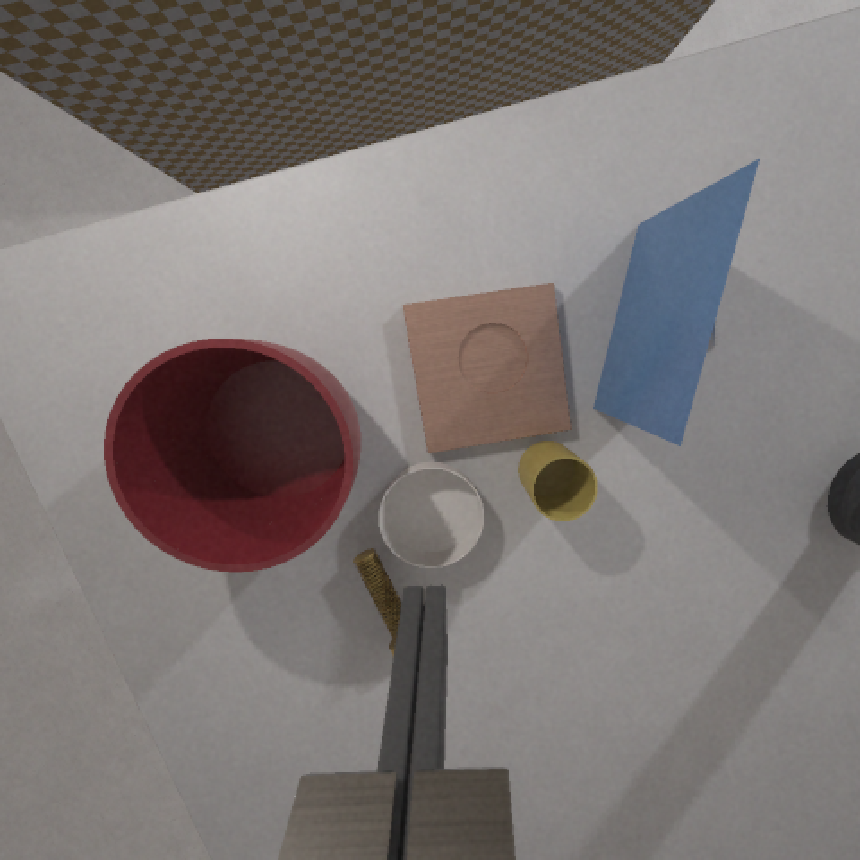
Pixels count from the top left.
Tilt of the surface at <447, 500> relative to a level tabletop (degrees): 0
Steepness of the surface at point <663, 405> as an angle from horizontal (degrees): 90
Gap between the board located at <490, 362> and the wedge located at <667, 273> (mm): 23
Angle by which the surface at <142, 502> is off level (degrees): 89
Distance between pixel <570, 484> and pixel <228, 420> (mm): 275
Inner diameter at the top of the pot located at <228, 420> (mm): 131
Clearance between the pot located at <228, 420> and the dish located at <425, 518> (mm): 30
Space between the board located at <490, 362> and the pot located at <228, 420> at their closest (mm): 49
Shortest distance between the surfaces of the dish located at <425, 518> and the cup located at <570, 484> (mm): 35
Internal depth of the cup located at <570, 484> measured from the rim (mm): 56
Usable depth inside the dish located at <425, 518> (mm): 24
